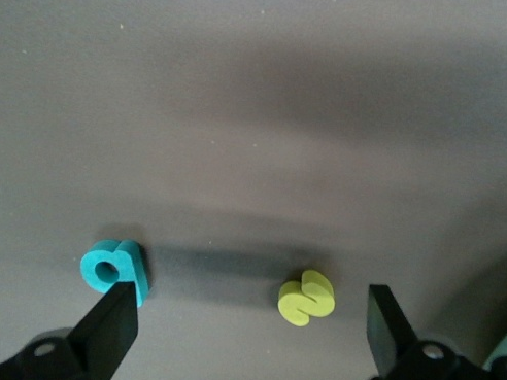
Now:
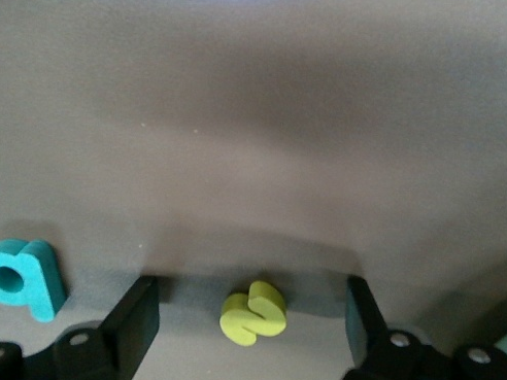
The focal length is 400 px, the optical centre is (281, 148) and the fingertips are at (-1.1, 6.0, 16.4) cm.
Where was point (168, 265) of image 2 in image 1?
[233, 257]
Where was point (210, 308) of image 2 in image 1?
[269, 294]
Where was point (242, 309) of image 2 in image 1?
[297, 293]
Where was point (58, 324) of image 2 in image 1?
[142, 311]
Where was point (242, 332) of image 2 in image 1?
[297, 313]
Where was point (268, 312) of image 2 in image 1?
[319, 296]
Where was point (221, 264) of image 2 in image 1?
[276, 255]
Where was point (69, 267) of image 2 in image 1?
[153, 261]
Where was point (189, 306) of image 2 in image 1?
[250, 293]
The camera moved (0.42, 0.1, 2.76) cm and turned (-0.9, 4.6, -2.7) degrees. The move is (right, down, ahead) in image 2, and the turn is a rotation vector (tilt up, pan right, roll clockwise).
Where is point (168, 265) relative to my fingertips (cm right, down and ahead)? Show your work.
Match in image 1: (233, 257)
Lens distortion: small
Corrected for the turn = (233, 257) rotated by (0.9, -4.6, 2.7) degrees = (195, 249)
Parallax in x = 195 − 168 = 27 px
Pixels from centre = 195 − 281 = -86 px
Depth = (focal length × move right − pixels from centre × move ahead) / parallax = (400 × 0.42 − (-86) × 2.76) / 27 = (168 − (-237.36)) / 27 = 405.36 / 27 = 15.0 cm
Right of the camera = (x − centre x) × depth / focal length = (168 − 281) × 15.0 / 400 = -4.2 cm
Down from the camera = (y − centre y) × depth / focal length = (265 − 148) × 15.0 / 400 = 4.4 cm
From the fingertips = (right, down, depth) − fingertips = (-4.2, 4.4, 15.0) − (-1.1, 6.0, 16.4) = (-3.1, -1.6, -1.4) cm
Between the fingers? maybe
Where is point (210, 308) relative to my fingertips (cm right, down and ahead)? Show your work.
Match in image 1: (269, 294)
Lens distortion: small
Corrected for the turn = (269, 294) rotated by (0.9, -4.6, 2.7) degrees = (230, 286)
Parallax in y = 286 − 308 = -22 px
Pixels from centre = 286 − 148 = 138 px
Depth = (focal length × move down − pixels from centre × move ahead) / parallax = (400 × 0.1 − 138 × 2.76) / (-22) = (40 − 380.88) / (-22) = -340.88 / (-22) = 15.5 cm
Right of the camera = (x − centre x) × depth / focal length = (210 − 281) × 15.5 / 400 = -2.8 cm
Down from the camera = (y − centre y) × depth / focal length = (308 − 148) × 15.5 / 400 = 6.2 cm
From the fingertips = (right, down, depth) − fingertips = (-2.8, 6.2, 15.5) − (-1.1, 6.0, 16.4) = (-1.7, 0.2, -0.9) cm
Between the fingers? yes
